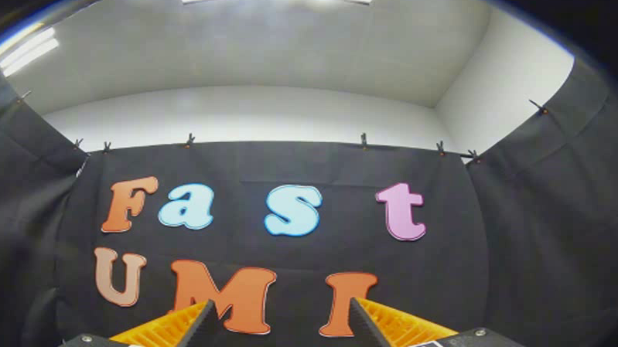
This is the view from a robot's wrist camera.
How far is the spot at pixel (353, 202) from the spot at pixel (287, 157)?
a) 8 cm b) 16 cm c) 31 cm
c) 31 cm
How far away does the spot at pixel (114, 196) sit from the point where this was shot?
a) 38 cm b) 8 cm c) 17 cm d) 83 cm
d) 83 cm
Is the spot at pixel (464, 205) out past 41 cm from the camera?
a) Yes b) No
a) Yes
